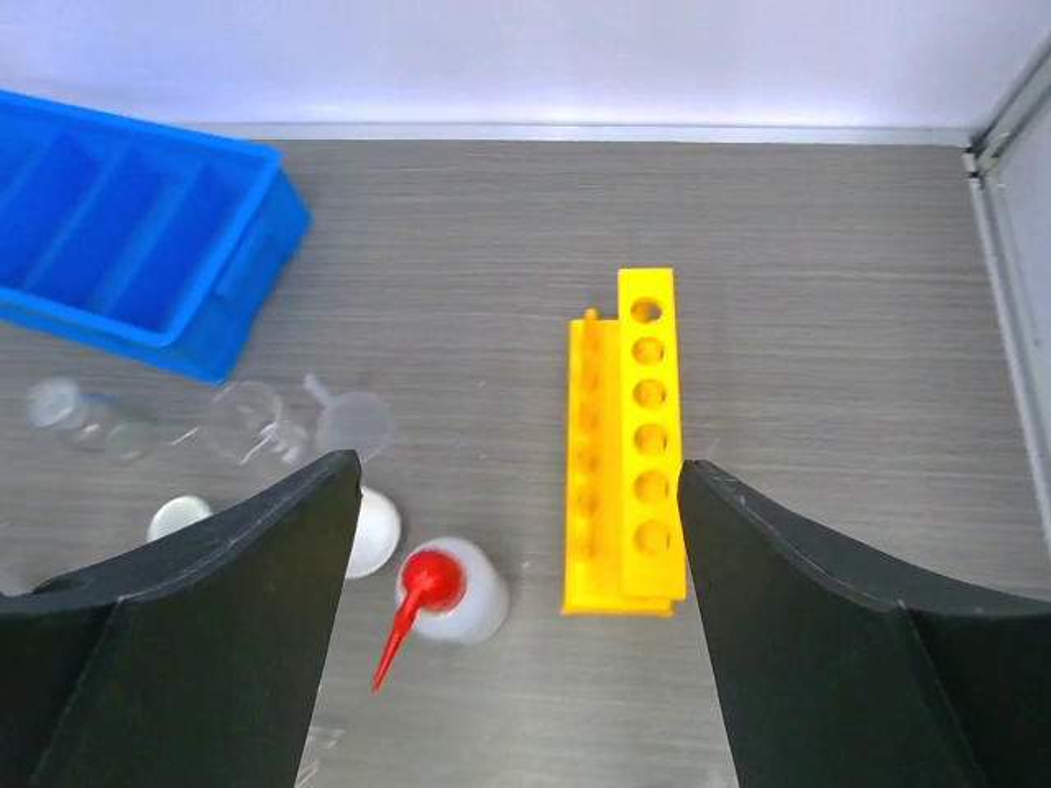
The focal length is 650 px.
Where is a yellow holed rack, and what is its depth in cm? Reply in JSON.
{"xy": [626, 554], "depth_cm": 38.6}
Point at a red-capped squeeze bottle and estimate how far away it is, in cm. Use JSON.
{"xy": [450, 591], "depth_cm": 34.5}
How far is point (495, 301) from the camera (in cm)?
56.9
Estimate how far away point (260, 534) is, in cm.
9.5
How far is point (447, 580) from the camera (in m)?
0.34
